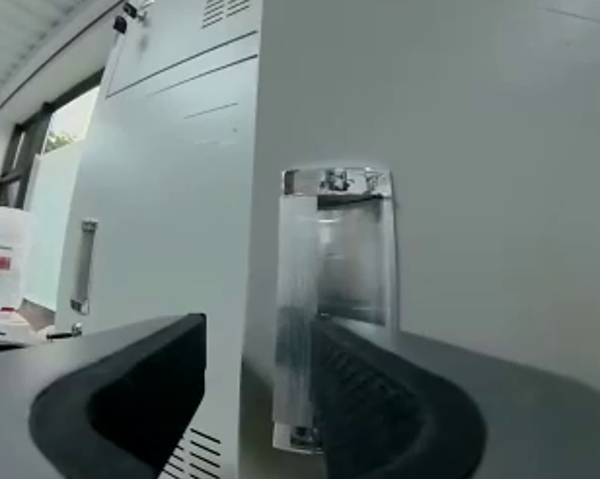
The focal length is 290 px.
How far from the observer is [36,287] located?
174.2 cm

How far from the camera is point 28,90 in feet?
6.164

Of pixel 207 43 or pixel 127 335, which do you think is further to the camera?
pixel 207 43

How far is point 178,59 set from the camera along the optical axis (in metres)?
0.271

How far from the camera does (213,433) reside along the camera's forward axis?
20.7cm

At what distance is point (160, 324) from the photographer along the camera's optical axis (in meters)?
0.091

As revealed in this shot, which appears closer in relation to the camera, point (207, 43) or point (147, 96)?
point (207, 43)

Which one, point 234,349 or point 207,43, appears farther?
point 207,43

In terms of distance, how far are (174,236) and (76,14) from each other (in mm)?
2338

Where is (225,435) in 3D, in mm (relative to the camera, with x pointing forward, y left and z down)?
(204, 50, 148)

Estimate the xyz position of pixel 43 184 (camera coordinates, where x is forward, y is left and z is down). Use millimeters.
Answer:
(1912, 2163, -372)

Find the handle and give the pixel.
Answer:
(328, 261)

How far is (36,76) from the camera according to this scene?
1743 mm

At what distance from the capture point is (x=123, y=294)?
0.846ft

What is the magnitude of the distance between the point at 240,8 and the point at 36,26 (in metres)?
2.754

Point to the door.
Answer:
[507, 162]

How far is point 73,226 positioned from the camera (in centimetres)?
30.9

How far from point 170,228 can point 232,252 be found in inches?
2.78

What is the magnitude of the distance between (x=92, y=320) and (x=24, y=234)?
122.1 cm
